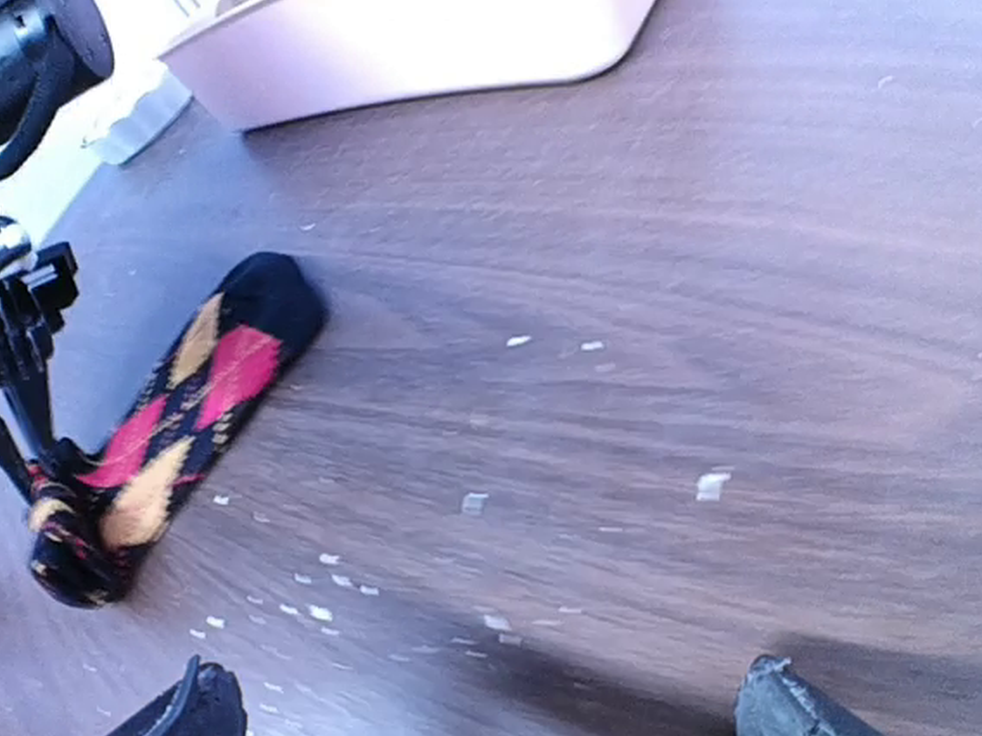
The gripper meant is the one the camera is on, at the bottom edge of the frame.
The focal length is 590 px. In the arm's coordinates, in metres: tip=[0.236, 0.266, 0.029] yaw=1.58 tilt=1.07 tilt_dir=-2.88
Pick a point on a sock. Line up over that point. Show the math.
Sock: at (108, 505)
Where the gripper would land: (533, 709)
Offset right in the image ≈ -0.164 m
Offset up in the image ≈ 0.068 m
Image right, in the arm's axes = (cos(yaw), sin(yaw)) = (cos(1.58), sin(1.58)) = (-0.009, 1.000)
Image up, in the arm's axes = (-sin(yaw), cos(yaw)) = (-1.000, -0.009)
Move = offset right * image right + offset up * image up = -0.164 * (-0.009, 1.000) + 0.068 * (-1.000, -0.009) = (-0.067, -0.165) m
Target = tip + move = (0.236, 0.266) + (-0.067, -0.165) = (0.169, 0.101) m
Length of the move = sqrt((-0.067)^2 + (-0.165)^2) = 0.178 m
Lined up before the move (within 0.02 m)? 0.178 >= 0.02, so no
